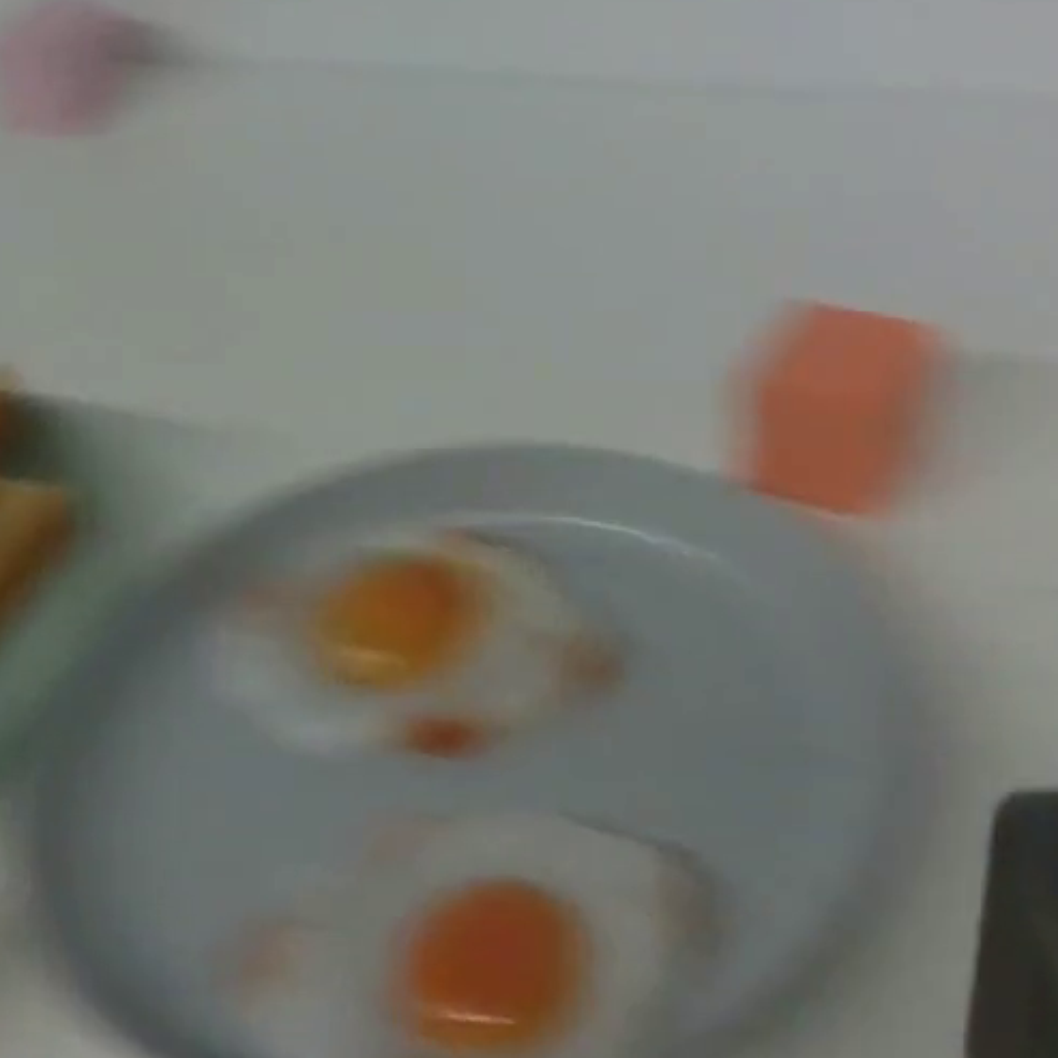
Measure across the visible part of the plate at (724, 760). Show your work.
Real size ≈ 18.0 cm
Edges: (33, 794), (889, 794)
Size in the image = 889 − 33 = 856 px
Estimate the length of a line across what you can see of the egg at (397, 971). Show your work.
Real size ≈ 9.4 cm
Edges: (227, 989), (708, 939)
Size in the image = √((708 − 227)² + (989 − 939)²) = 484 px
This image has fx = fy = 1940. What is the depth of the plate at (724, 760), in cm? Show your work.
Depth = focal length × real size / size in the image = 1940 × 18.0 / 856 = 40.8 cm
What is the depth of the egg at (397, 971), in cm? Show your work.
Depth = focal length × real size / size in the image = 1940 × 9.4 / 484 = 37.7 cm
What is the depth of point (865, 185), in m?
0.57
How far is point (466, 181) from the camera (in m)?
0.61
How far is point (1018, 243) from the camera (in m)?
0.54
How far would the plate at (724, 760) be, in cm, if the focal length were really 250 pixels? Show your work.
Depth = focal length × real size / size in the image = 250 × 18.0 / 856 = 5.3 cm
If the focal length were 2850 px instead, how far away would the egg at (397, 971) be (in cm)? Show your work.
Depth = focal length × real size / size in the image = 2850 × 9.4 / 484 = 55.4 cm
